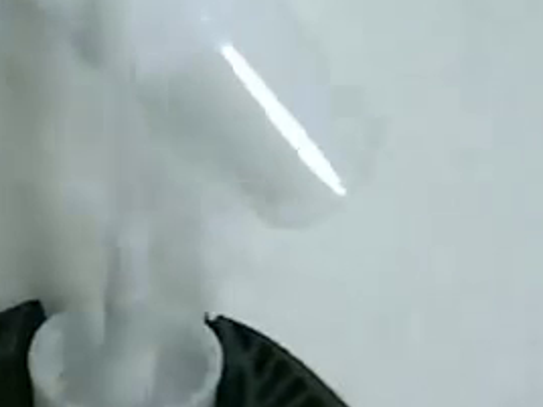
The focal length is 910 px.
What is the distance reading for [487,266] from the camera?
151 millimetres

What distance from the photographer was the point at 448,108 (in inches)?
5.49

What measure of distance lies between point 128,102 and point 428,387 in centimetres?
7.2

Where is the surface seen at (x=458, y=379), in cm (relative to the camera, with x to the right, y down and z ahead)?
(3.1, 3.0, 15.7)

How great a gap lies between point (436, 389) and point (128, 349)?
0.058 meters

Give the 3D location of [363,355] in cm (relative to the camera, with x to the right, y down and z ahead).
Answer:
(1.5, 2.5, 15.0)

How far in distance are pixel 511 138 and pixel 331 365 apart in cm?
4.5

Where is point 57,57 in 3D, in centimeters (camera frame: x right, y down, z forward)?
(-2.7, -1.9, 11.6)

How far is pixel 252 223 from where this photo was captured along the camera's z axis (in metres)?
0.137

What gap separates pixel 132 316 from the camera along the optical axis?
127 millimetres

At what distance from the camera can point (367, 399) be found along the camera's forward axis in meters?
0.154

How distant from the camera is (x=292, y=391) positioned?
11.8 cm

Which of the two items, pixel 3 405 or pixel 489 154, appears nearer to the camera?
pixel 3 405

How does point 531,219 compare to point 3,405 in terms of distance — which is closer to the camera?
point 3,405

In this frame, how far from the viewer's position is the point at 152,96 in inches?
4.83

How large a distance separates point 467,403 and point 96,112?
83 millimetres

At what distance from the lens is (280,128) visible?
128 mm

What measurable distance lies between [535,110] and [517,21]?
0.047 ft

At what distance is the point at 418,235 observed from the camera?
0.145 meters

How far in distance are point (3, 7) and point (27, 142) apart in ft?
0.057
